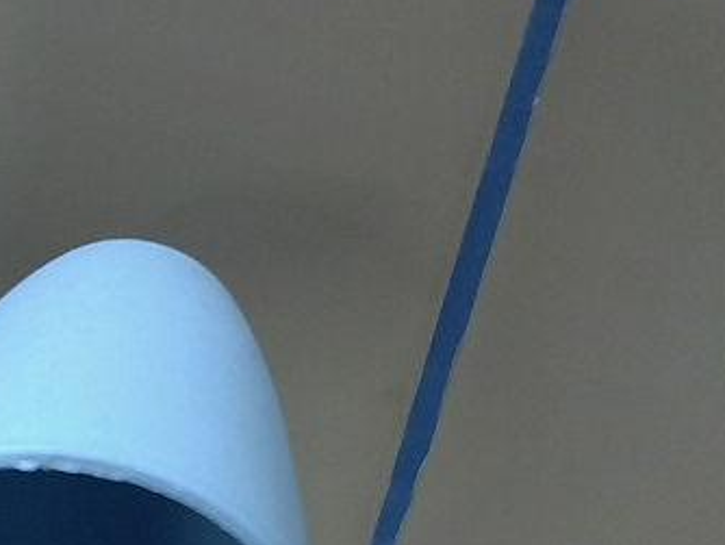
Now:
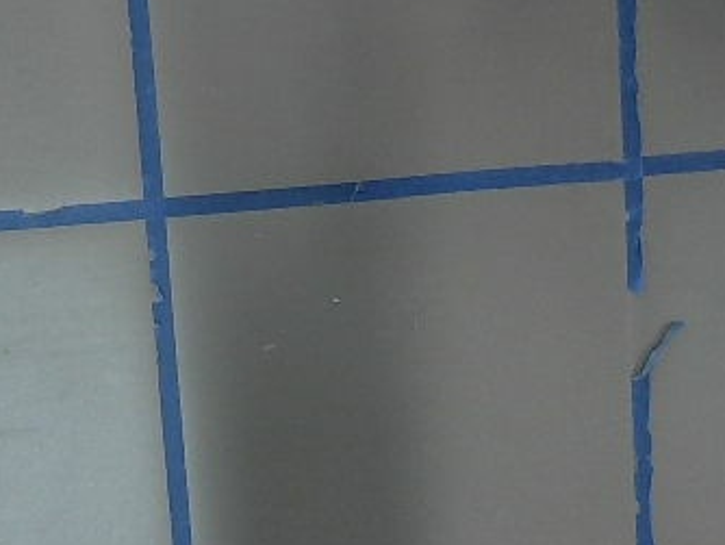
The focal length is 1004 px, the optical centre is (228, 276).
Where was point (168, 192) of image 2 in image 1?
out of view
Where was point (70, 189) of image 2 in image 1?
out of view
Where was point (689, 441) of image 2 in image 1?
out of view
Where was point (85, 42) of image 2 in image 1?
out of view
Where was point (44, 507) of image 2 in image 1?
out of view
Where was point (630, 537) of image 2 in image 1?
out of view
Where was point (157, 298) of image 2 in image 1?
out of view
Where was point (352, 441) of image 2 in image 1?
out of view
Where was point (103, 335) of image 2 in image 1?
out of view
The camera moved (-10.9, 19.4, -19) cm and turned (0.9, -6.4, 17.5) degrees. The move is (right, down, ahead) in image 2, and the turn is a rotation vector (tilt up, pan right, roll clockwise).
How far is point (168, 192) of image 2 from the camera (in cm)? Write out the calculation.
In image 1: out of view, so can't triangulate
Estimated depth: about 49.7 cm
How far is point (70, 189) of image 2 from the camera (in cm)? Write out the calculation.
In image 1: out of view, so can't triangulate
Estimated depth: about 49.5 cm
